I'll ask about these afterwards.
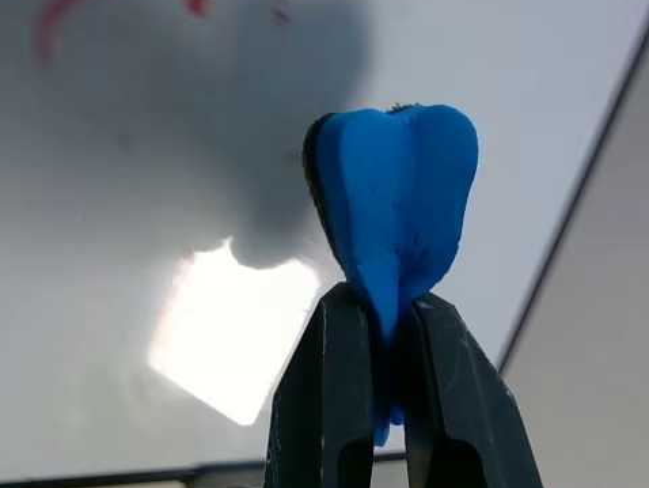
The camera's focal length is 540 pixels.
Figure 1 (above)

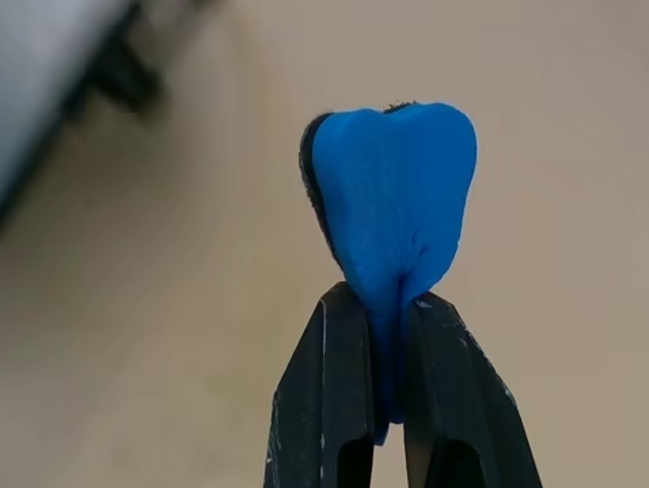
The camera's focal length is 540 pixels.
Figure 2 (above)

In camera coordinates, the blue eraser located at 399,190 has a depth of 0.11 metres.
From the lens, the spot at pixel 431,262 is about 0.11 metres away.
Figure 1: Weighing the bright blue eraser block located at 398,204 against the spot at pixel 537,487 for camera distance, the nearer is the spot at pixel 537,487.
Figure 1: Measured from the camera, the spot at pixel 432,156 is 0.11 metres away.
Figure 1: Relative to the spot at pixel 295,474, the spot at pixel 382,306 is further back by 0.04 metres.
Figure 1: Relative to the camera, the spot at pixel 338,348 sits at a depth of 0.10 metres.
